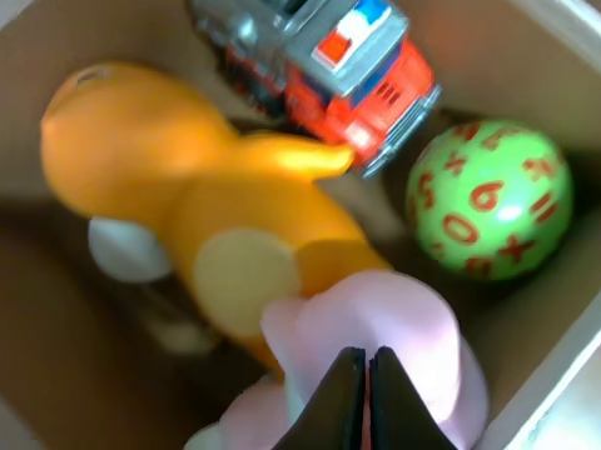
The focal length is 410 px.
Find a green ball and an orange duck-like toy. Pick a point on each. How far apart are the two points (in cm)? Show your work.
Green ball: pixel (490, 181), depth ≈ 14.4 cm
Orange duck-like toy: pixel (153, 166), depth ≈ 14.0 cm
Gap across the image ≈ 11.8 cm
Depth gap = 14.4 − 14.0 = 0.4 cm
Total distance = √(gap across the image² + depth gap²) = √(11.8² + 0.4²) = 11.8 cm
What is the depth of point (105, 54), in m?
0.155
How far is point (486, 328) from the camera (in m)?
0.170
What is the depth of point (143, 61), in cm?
16.9
